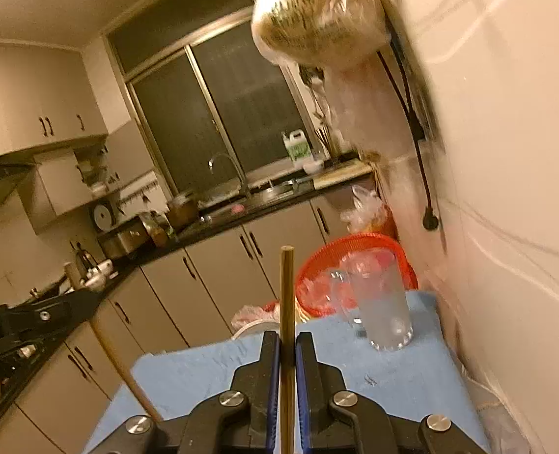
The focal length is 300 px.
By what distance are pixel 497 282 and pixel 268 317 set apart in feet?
2.440

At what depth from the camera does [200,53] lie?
185.2 centimetres

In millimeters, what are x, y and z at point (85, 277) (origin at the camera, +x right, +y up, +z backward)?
(-1284, -298, -1681)

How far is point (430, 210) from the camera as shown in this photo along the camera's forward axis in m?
0.577

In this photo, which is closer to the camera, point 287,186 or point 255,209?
point 255,209

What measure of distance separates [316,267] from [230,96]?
152.4 cm

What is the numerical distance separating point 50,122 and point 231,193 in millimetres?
1357

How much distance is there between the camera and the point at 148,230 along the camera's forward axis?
1.742 m

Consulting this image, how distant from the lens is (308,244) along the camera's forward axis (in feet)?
5.011

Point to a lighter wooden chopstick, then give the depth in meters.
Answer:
(287,356), 0.110 meters

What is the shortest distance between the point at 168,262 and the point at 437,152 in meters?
1.522

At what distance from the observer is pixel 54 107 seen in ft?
4.751

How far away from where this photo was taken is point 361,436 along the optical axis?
2.29 inches

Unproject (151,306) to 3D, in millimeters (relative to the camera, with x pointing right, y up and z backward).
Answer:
(-773, -460, -1649)

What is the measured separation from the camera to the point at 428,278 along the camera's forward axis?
86.2 centimetres

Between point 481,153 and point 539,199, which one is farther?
point 481,153

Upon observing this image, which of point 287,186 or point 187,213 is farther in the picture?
point 187,213

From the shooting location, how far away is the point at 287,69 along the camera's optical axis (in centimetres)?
178.6
